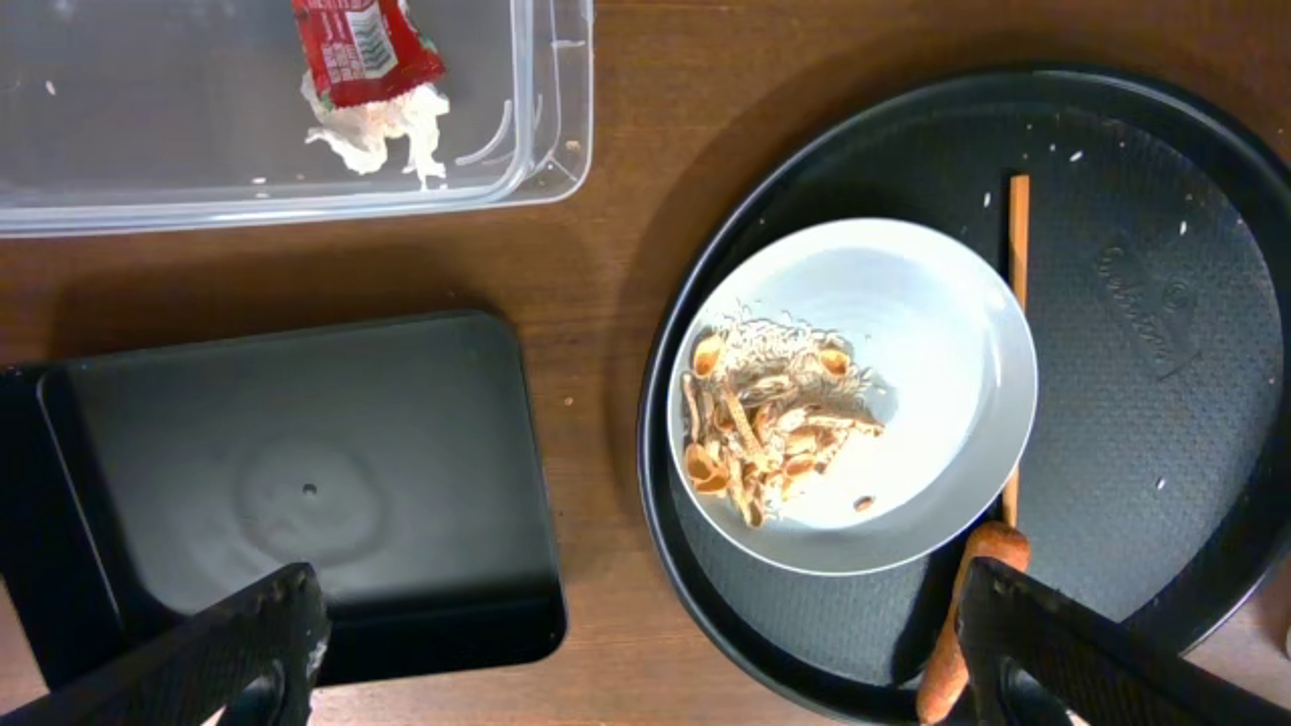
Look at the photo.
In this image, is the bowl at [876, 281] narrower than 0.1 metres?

no

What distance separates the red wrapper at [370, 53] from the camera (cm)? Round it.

The camera is 27 centimetres from the red wrapper at [370, 53].

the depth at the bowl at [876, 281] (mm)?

The bowl at [876, 281] sits about 325 millimetres away.

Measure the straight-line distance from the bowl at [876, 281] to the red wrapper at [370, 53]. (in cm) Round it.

Approximately 25 centimetres.

